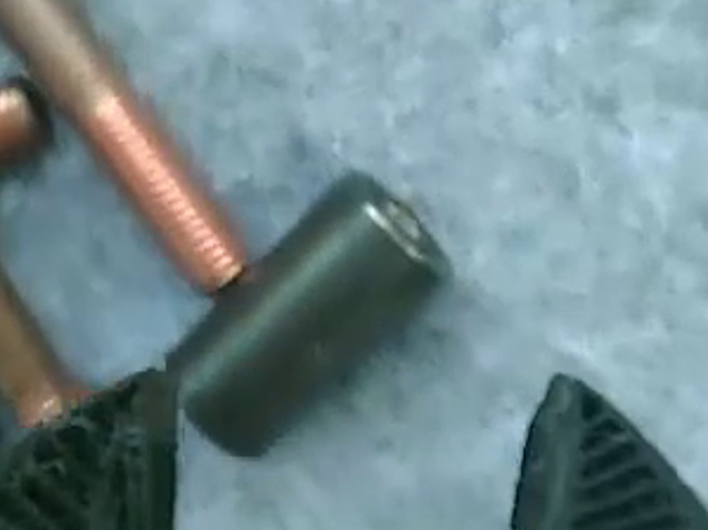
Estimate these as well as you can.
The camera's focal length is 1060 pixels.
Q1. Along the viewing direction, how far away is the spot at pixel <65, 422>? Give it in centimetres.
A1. roughly 11.3 centimetres

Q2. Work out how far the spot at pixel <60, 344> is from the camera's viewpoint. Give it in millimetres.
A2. roughly 147 millimetres

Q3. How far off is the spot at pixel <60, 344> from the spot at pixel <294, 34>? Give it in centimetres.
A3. roughly 5.4 centimetres

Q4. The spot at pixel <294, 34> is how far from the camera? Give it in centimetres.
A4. roughly 13.4 centimetres

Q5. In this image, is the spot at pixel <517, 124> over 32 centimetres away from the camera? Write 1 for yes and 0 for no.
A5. 0

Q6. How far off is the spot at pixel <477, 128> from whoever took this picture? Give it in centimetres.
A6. roughly 13.4 centimetres

